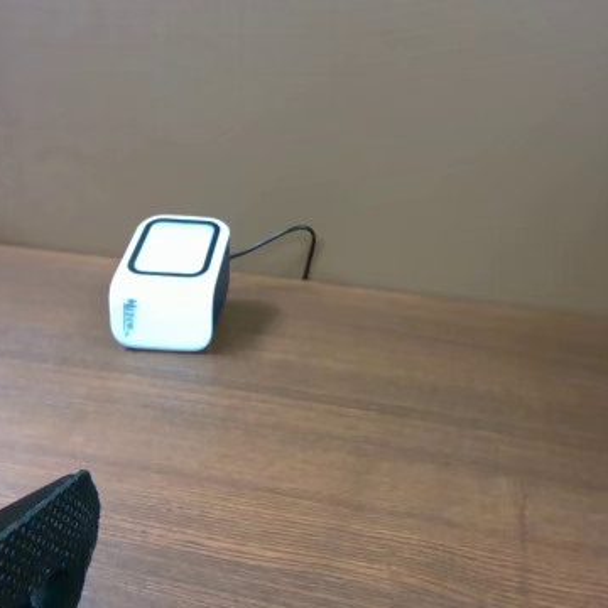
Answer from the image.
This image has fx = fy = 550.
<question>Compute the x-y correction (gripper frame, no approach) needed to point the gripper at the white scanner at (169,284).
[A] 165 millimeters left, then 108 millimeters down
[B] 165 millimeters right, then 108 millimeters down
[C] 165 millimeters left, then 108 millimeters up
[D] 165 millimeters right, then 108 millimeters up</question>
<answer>[A] 165 millimeters left, then 108 millimeters down</answer>
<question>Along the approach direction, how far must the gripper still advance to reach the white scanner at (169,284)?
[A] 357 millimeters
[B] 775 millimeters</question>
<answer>[A] 357 millimeters</answer>
